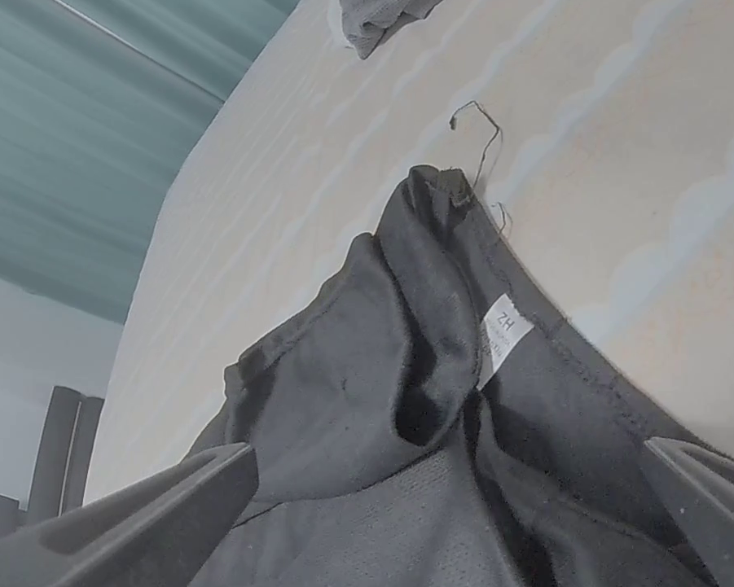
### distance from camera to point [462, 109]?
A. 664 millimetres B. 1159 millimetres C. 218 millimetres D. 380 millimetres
C

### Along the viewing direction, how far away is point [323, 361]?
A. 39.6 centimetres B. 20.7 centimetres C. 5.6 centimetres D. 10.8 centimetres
B

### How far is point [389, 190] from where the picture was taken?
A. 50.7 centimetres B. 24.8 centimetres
B

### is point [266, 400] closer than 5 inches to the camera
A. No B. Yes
A

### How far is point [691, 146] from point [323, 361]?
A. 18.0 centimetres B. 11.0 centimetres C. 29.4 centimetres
A

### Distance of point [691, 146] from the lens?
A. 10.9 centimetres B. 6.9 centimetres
A

